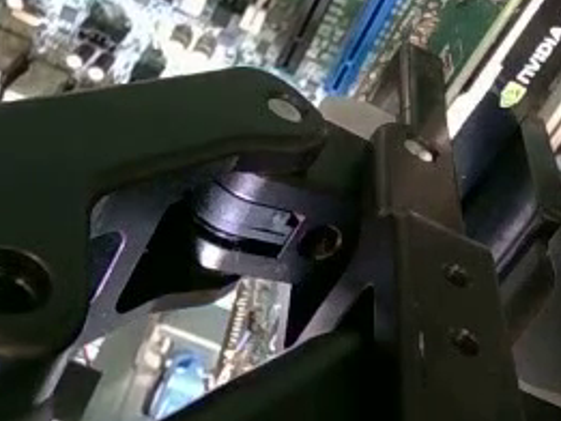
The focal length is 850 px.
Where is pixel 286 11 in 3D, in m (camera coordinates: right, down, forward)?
(0.003, -0.073, 0.311)

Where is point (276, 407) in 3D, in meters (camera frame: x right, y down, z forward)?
(0.000, 0.017, 0.076)

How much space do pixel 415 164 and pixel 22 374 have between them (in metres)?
0.061

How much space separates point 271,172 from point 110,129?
0.022m

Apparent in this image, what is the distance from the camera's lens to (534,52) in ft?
0.459

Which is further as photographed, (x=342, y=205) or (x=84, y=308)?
(x=342, y=205)

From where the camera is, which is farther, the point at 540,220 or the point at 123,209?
the point at 540,220

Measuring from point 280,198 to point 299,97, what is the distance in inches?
0.65

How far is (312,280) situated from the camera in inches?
4.69

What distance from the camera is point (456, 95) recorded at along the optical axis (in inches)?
5.62

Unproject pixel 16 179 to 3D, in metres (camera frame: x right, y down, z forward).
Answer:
(-0.024, -0.003, 0.082)

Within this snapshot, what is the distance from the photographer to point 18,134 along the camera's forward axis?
0.088 metres

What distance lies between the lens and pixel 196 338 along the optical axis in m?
0.264

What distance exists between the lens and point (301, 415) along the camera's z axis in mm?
76

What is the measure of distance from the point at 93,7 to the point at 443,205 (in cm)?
24.3

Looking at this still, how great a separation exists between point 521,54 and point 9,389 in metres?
0.101

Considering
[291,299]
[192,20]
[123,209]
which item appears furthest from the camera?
[192,20]

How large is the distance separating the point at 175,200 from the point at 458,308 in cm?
3.7

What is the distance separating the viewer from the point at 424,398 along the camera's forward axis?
74mm

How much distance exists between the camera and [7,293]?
7.5cm

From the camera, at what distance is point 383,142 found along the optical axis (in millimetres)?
117

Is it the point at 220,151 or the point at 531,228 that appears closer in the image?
the point at 220,151

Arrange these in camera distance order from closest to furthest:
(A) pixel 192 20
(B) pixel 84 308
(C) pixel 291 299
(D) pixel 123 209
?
(B) pixel 84 308
(D) pixel 123 209
(C) pixel 291 299
(A) pixel 192 20
